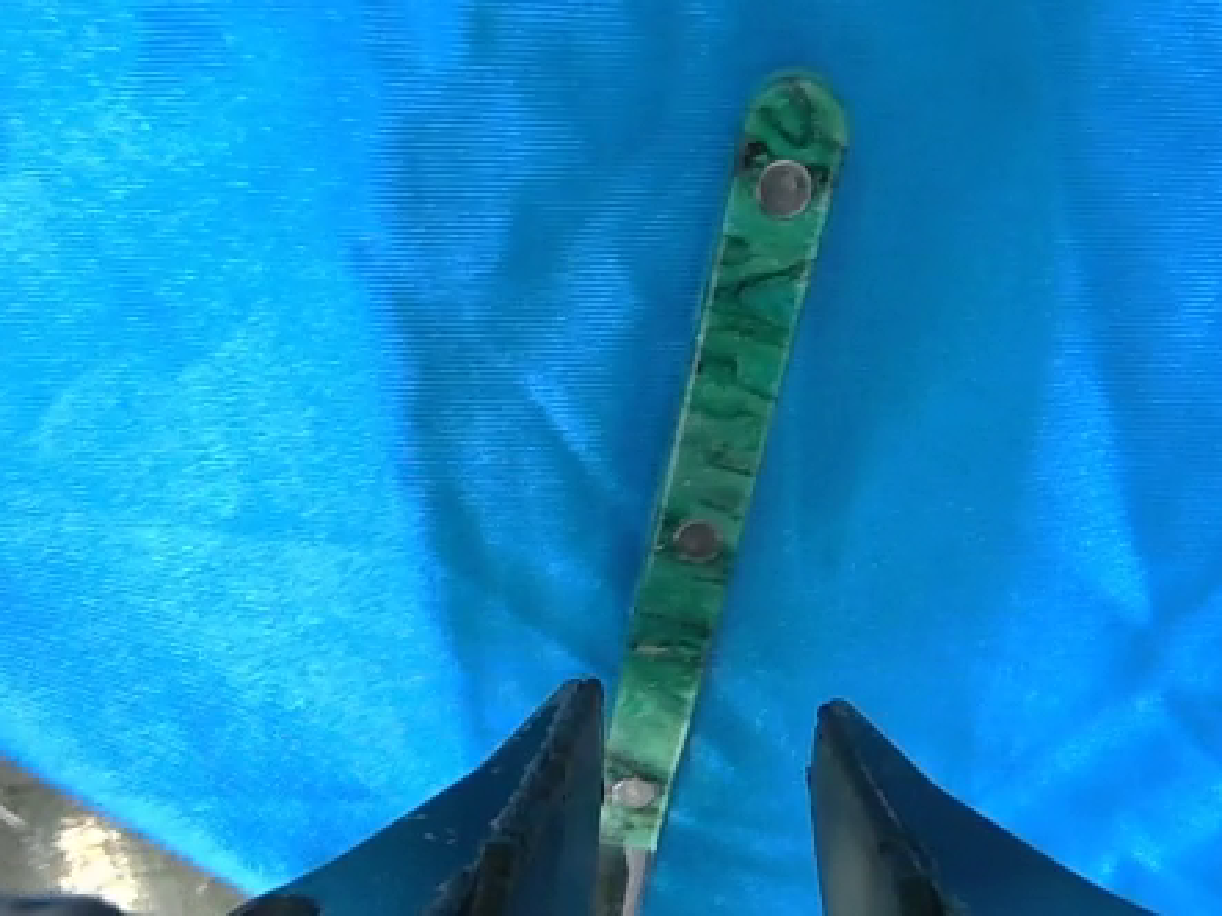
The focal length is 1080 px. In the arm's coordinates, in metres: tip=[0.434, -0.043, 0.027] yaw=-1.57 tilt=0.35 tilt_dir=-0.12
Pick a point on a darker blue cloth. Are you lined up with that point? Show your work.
Darker blue cloth: at (268, 238)
Going straight down, the gripper lands at: (697, 678)
Gap right in the picture ≈ -0.049 m
Gap up in the picture ≈ 0.063 m
Picture right, in the arm's axes = (cos(yaw), sin(yaw)) = (cos(-1.57), sin(-1.57)) = (0.001, -1.000)
Picture up, in the arm's axes = (-sin(yaw), cos(yaw)) = (1.000, 0.001)
Move = gap right × picture right + gap up × picture up = -0.049 × (0.001, -1.000) + 0.063 × (1.000, 0.001) = (0.063, 0.049) m
Target = tip + move = (0.434, -0.043) + (0.063, 0.049) = (0.497, 0.006) m
Distance to move = √(0.063² + 0.049²) = 0.080 m
Lined up (within 0.02 m)? 0.080 ≥ 0.02, so no
